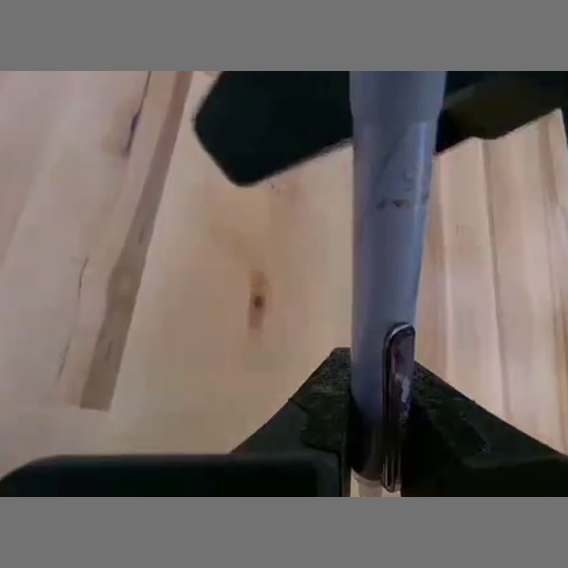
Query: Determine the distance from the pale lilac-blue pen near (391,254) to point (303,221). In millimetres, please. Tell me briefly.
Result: 171 mm
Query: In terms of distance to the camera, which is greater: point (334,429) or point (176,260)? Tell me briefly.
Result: That would be point (176,260).
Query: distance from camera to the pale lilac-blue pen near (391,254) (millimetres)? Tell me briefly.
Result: Estimated at 52 mm.
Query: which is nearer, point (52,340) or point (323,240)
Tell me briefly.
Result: The closer one is point (52,340).
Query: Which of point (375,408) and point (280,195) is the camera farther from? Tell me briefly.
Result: Point (280,195) is further away.
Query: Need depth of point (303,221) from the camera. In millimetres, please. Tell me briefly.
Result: It's roughly 221 mm from the lens.
